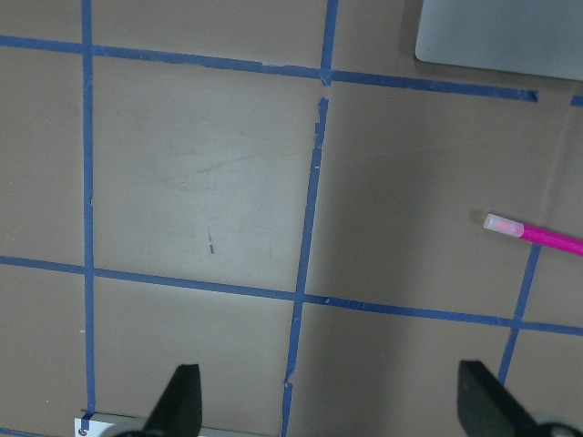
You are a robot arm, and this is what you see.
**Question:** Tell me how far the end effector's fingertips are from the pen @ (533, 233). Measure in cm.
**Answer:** 35.3cm

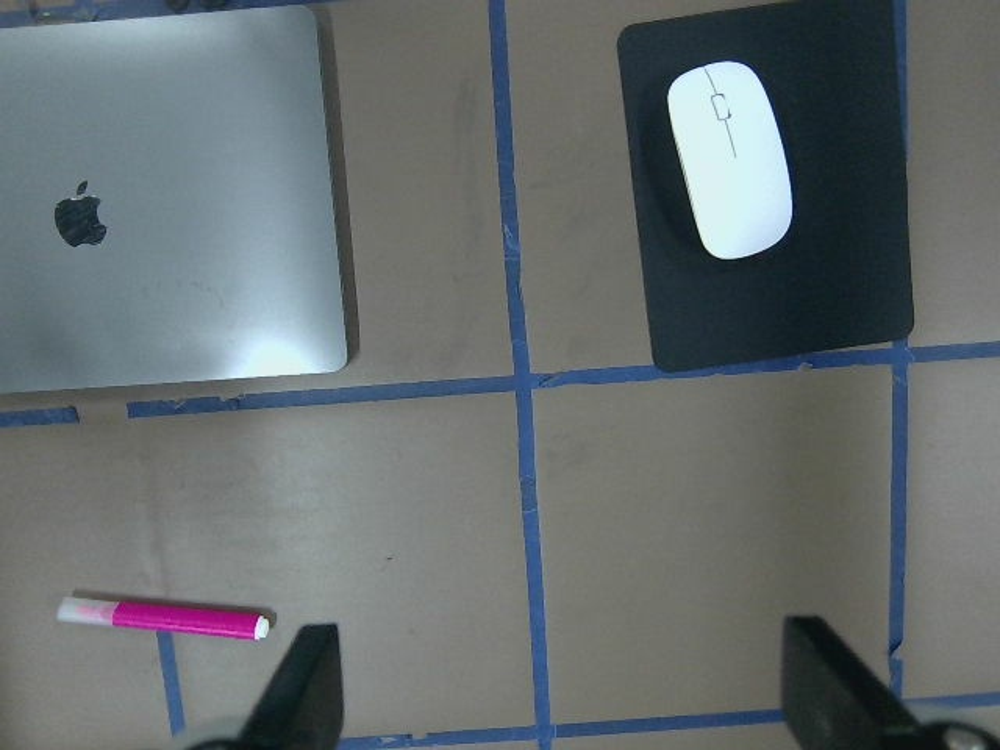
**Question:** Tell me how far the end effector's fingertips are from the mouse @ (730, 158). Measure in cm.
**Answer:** 33.1cm

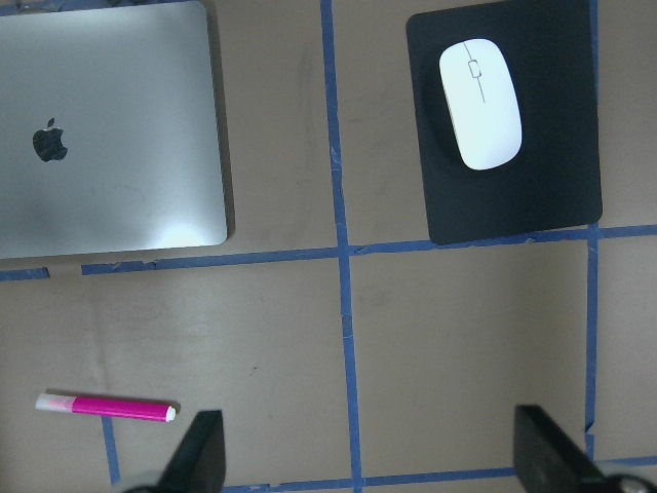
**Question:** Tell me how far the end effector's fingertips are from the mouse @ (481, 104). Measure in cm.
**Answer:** 32.8cm

